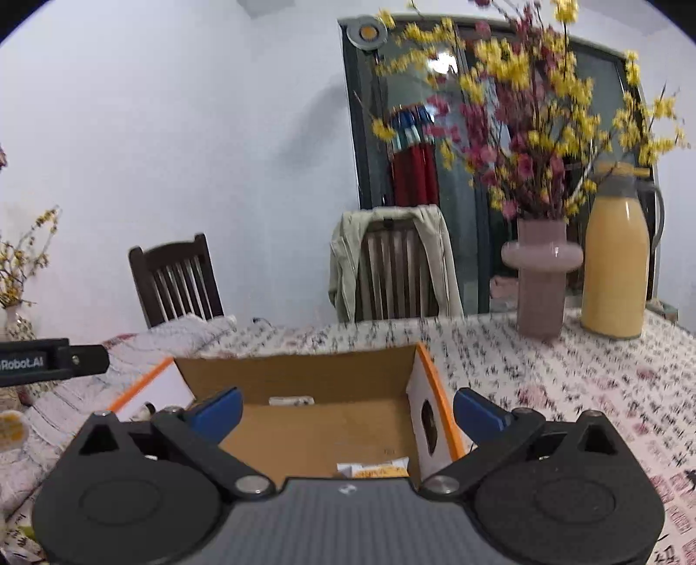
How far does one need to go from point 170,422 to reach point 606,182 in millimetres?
639

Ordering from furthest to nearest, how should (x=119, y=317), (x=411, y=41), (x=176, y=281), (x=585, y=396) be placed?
(x=176, y=281)
(x=119, y=317)
(x=411, y=41)
(x=585, y=396)

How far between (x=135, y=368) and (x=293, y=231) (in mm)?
1473

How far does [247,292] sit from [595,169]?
1.536 metres

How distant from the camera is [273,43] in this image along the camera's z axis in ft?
4.819

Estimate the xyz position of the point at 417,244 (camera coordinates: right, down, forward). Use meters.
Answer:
(0.280, -0.285, 1.302)

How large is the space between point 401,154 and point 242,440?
1.339m

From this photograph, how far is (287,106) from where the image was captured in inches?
63.65

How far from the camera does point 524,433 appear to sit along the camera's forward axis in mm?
73

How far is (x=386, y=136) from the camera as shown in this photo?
0.521 m

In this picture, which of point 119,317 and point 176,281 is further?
point 176,281

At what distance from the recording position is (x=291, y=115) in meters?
1.639

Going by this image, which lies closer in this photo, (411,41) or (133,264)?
(411,41)

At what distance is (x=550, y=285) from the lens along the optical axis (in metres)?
0.451

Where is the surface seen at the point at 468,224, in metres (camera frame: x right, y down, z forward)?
(0.815, -0.608, 2.056)

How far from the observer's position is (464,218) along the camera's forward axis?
204.0 centimetres

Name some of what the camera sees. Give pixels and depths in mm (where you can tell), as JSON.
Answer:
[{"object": "open brown cardboard box", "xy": [331, 430], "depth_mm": 333}, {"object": "orange-and-white snack packet", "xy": [375, 470]}, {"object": "small white packet", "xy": [290, 400], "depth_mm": 387}, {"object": "yellow thermos jug", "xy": [616, 265], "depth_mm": 408}]

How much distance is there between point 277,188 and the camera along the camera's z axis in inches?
68.34
